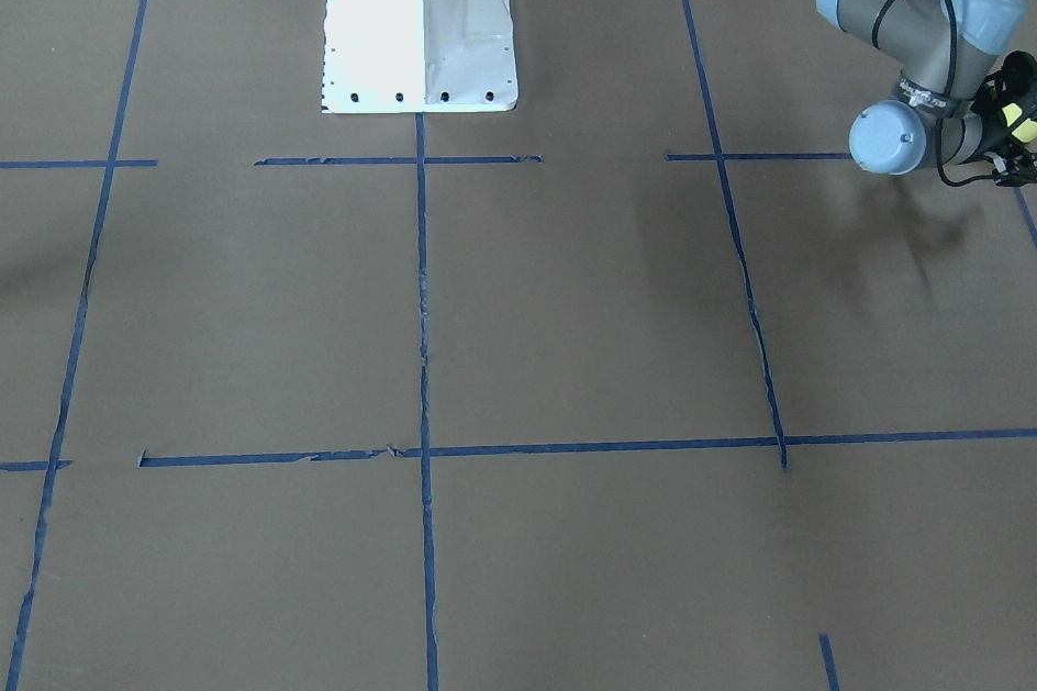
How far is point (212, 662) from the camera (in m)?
0.740
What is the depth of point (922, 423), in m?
0.878
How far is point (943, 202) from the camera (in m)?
1.009
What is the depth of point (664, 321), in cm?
91.3
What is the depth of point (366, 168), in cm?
98.3
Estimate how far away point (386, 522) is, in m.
0.801
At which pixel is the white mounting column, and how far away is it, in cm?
(401, 36), 100.4 cm
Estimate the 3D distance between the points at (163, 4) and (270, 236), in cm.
43.0
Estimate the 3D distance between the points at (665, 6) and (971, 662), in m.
0.936
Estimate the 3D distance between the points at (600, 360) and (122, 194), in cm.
63.1
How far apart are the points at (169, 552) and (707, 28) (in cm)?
100.9
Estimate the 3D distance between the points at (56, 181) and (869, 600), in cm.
106.7
